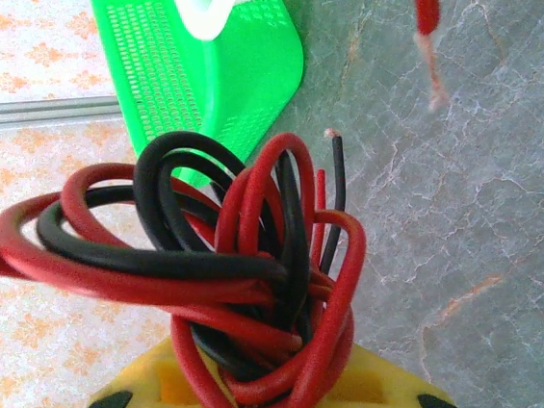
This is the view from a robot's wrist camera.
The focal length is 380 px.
What's the as-the-crow-flies distance from the surface at x=5, y=201 to the surface at x=457, y=286? Answer: Approximately 75.5 cm
Does the surface at x=148, y=129 lie farther from the camera than the surface at x=457, y=286? Reply YES or NO. Answer: YES
Find the distance between the surface at x=303, y=135 and the camera. Answer: Approximately 32.0 cm
Camera distance of the surface at x=478, y=398? Answer: Approximately 22.4 cm
Please give distance of the surface at x=303, y=135 from the surface at x=34, y=362. Answer: Approximately 61.4 cm
Say the depth of the surface at x=13, y=132. Answer: Approximately 72.3 cm
Find the real distance, not the image one, between the surface at x=478, y=398 and the surface at x=148, y=129. Answer: Approximately 40.8 cm
Range to the surface at x=5, y=201? Answer: Approximately 68.2 cm
